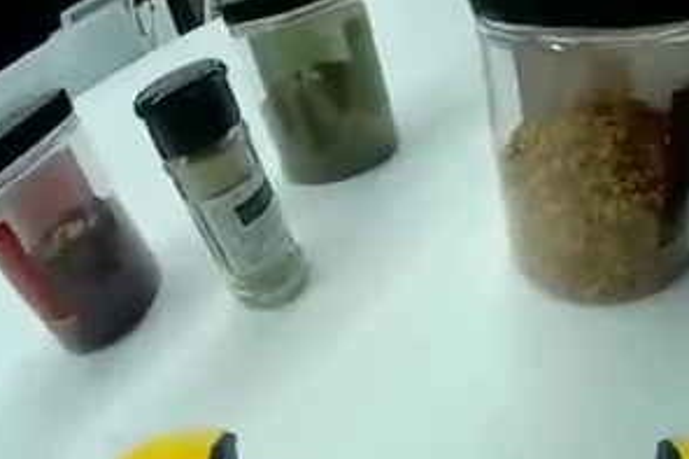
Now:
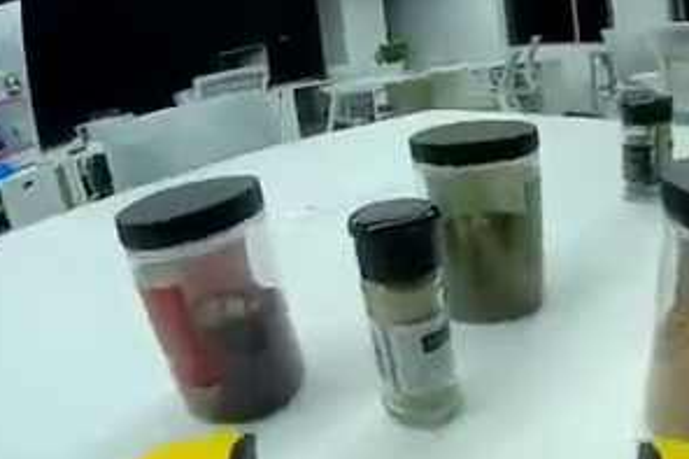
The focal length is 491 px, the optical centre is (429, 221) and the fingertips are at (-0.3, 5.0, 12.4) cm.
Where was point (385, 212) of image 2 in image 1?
[170, 81]
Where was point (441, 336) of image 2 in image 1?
[259, 202]
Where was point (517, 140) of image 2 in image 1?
out of view
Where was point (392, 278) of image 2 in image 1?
[189, 149]
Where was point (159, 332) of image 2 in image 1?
[8, 275]
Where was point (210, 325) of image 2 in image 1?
[53, 253]
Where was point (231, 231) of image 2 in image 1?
[40, 149]
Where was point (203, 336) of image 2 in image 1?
[46, 266]
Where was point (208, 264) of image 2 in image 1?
[32, 192]
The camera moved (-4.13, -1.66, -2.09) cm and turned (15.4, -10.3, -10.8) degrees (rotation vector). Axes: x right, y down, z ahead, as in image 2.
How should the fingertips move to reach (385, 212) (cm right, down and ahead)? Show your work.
In image 1: (170, 81)
Lens distortion: too large to triangulate
Depth by eye ≈ 21.3 cm
Right of the camera = (x − centre x) × depth / focal length = (385 − 429) × 21.3 / 491 = -1.9 cm
Down from the camera = (y − centre y) × depth / focal length = (212 − 221) × 21.3 / 491 = -0.4 cm
From the fingertips = (right, down, depth) − fingertips = (-1.9, -0.4, 21.3) − (-0.3, 5.0, 12.4) = (-1.6, -5.4, 8.9) cm
Between the fingers? no
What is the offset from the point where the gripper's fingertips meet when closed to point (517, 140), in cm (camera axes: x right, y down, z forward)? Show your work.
In image 1: out of view, so can't triangulate
Depth by eye ≈ 28.3 cm
Right of the camera = (x − centre x) × depth / focal length = (517 − 429) × 28.3 / 491 = 5.1 cm
Down from the camera = (y − centre y) × depth / focal length = (140 − 221) × 28.3 / 491 = -4.7 cm
From the fingertips = (right, down, depth) − fingertips = (5.1, -4.7, 28.3) − (-0.3, 5.0, 12.4) = (5.4, -9.7, 15.9) cm
Between the fingers? no
